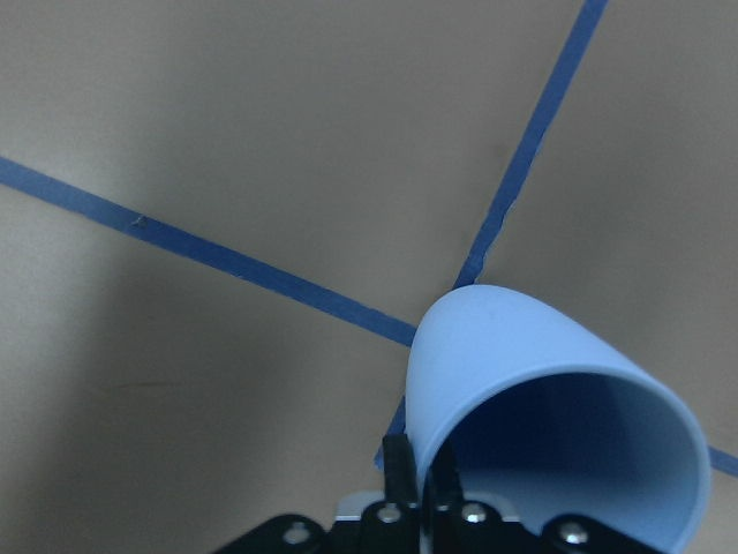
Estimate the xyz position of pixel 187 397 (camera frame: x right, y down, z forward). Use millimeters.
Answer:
(-83, 54, 242)

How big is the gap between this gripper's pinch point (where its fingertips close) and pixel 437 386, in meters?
0.026

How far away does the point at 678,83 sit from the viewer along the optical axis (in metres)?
0.258

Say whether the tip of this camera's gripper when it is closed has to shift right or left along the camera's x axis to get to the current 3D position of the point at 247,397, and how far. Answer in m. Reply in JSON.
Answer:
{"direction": "left", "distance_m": 0.070}

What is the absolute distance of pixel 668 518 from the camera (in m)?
0.157

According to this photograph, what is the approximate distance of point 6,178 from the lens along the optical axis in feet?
0.720

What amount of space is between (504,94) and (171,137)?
14.9 centimetres

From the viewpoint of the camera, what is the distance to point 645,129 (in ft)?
0.847

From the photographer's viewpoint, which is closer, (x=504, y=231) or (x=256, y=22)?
(x=256, y=22)

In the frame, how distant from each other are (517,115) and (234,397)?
0.603 ft

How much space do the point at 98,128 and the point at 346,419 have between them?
6.60 inches

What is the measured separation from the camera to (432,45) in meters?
0.238

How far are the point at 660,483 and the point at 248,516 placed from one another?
0.588 feet

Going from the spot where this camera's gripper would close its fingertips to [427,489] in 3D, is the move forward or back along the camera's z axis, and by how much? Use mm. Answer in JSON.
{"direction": "back", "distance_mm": 27}

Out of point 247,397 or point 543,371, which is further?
point 247,397

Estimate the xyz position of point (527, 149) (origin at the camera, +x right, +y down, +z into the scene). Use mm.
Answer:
(73, -61, 251)

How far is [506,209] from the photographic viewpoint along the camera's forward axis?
0.829 feet

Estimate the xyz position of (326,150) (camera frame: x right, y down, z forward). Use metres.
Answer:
(-0.020, -0.057, 0.237)

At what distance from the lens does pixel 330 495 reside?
0.258 metres

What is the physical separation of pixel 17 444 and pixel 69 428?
0.023 metres

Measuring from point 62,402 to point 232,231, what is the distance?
0.106m

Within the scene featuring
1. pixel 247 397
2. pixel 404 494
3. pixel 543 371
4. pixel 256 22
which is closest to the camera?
pixel 404 494

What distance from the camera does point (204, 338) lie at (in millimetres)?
240

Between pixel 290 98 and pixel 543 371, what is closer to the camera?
pixel 543 371

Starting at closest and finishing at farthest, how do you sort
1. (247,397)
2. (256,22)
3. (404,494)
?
1. (404,494)
2. (256,22)
3. (247,397)

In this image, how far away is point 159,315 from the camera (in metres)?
0.236

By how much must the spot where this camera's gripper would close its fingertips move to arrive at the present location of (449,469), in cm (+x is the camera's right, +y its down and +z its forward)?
(0.7, -0.9, -2.3)
